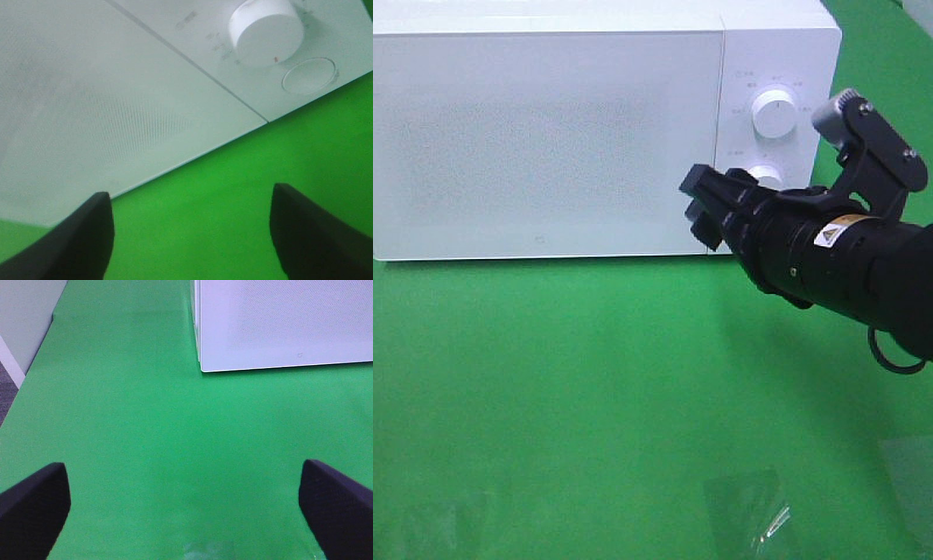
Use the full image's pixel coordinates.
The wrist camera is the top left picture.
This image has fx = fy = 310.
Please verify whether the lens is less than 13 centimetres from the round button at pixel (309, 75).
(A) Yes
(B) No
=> B
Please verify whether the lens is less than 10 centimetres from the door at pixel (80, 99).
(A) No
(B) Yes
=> A
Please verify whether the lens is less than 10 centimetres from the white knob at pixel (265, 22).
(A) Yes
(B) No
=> B
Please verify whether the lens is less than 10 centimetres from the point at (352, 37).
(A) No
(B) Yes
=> A
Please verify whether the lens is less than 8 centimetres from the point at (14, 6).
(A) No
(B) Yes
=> A
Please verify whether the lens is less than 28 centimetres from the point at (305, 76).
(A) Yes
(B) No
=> A
